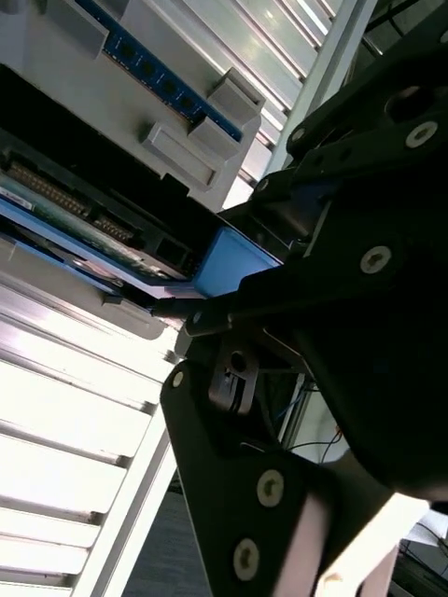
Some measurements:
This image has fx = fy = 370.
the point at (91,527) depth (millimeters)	244
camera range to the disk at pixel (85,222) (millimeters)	103
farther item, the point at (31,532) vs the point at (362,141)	point at (31,532)
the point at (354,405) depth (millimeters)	64
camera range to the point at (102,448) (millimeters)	248
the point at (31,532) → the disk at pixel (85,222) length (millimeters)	221
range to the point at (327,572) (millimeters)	62
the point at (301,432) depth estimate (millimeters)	1224
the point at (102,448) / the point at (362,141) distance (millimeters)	243
